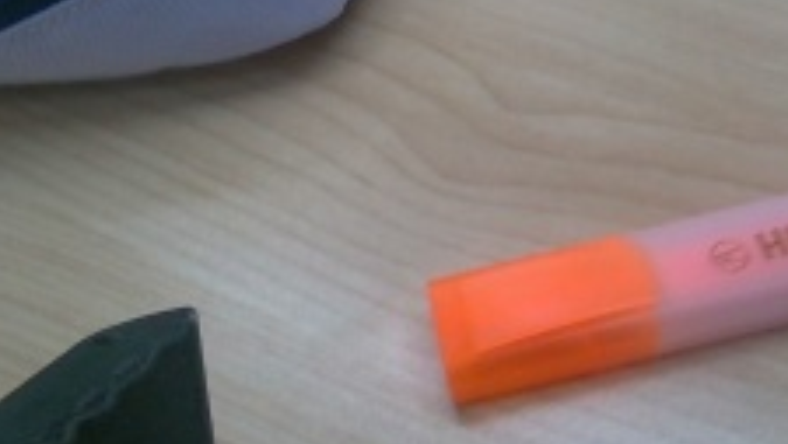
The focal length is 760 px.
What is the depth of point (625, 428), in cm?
14.0
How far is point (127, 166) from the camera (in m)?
0.182
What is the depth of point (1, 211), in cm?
17.7
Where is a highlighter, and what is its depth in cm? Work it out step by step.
Location: (744, 291)
Edge pixels: (730, 212), (760, 331)
Size in the image = sqrt((760 - 730)^2 + (331 - 212)^2) = 123 px
True size: about 2.3 cm
Depth = focal length * true size / size in the image = 760 * 2.3 / 123 = 14.2 cm
